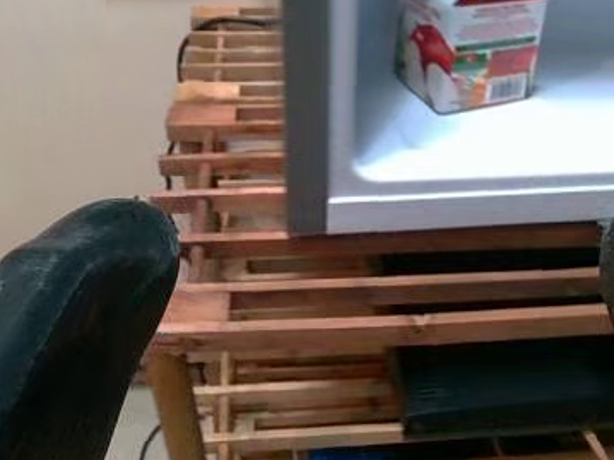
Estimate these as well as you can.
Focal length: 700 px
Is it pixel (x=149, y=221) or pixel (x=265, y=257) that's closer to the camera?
pixel (x=149, y=221)
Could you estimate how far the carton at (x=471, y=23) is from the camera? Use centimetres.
roughly 39.8 cm
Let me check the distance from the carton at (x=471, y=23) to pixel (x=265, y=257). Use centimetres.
roughly 18.4 cm
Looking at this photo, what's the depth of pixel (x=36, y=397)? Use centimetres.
roughly 6.5 cm
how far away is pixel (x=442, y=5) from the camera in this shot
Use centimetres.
roughly 39.6 cm
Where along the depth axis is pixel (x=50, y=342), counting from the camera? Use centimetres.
roughly 6.6 cm
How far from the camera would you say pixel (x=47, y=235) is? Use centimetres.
roughly 8.2 cm
